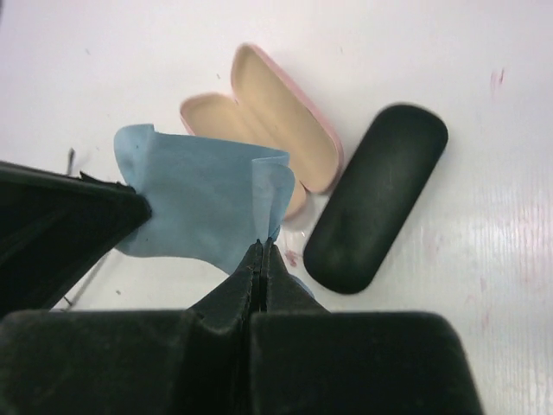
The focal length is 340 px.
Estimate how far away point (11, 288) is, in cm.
11.2
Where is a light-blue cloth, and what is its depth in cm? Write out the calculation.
Location: (218, 194)
Endpoints: (135, 189), (282, 218)
Span in pixels = sqrt((282 - 135)^2 + (218 - 189)^2) = 150 px
Actual span ≈ 6.7 cm
Depth = focal length * actual span / span in pixels = 340 * 6.7 / 150 = 15.2 cm
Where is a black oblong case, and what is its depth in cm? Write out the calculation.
Location: (396, 156)
Endpoints: (325, 286), (422, 109)
Span in pixels = sqrt((422 - 325)^2 + (286 - 109)^2) = 202 px
Actual span ≈ 15.7 cm
Depth = focal length * actual span / span in pixels = 340 * 15.7 / 202 = 26.4 cm
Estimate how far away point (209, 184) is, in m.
0.15
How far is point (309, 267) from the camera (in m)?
0.27
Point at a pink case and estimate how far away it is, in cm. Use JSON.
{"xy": [270, 112], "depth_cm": 34.2}
